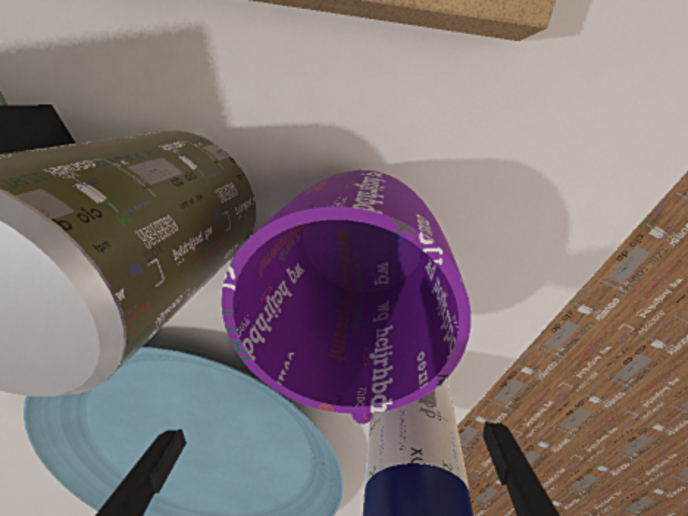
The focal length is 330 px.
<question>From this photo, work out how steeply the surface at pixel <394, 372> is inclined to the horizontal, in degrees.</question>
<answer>89°</answer>
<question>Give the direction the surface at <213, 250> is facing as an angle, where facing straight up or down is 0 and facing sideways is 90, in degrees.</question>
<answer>90°</answer>
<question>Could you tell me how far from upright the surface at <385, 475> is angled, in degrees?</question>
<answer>0°</answer>
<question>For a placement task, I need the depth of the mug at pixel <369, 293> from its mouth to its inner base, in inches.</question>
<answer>3.2 in</answer>
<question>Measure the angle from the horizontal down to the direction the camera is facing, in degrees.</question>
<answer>63°</answer>
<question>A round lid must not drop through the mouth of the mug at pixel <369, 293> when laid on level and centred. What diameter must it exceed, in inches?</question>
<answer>3.1 in</answer>
